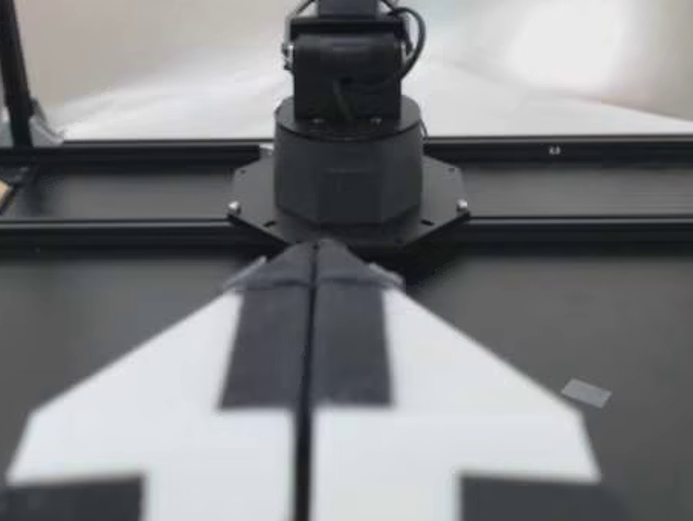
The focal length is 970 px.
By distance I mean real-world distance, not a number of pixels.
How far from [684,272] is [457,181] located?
0.213 meters

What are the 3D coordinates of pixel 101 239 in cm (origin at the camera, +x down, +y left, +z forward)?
(-1.8, 20.9, 82.5)

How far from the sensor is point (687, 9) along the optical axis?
1.032m

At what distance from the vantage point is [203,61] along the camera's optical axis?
40.90 inches

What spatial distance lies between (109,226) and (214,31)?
299 mm

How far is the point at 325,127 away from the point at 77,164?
0.334m

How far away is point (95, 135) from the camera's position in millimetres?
1040

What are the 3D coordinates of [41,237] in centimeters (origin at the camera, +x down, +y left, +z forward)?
(-2.0, 26.2, 82.6)

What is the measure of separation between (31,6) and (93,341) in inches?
17.13

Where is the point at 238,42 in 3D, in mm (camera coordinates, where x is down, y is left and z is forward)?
(-232, 114, 1035)

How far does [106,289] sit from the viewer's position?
0.763m

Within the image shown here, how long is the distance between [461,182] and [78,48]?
427 mm

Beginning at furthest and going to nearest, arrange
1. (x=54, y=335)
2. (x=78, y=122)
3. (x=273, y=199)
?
(x=78, y=122) → (x=273, y=199) → (x=54, y=335)

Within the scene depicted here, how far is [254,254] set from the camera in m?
0.817

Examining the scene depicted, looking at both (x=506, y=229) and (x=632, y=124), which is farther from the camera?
(x=632, y=124)

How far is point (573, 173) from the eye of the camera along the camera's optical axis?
0.962 m

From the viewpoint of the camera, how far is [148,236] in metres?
0.825

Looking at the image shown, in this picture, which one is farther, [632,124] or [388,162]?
[632,124]

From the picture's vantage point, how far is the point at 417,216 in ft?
2.726

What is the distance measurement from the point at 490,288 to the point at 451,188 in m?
0.138

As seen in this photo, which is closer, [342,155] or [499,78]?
[342,155]

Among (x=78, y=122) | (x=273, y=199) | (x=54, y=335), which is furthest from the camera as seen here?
(x=78, y=122)

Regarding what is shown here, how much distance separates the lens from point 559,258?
0.809 meters
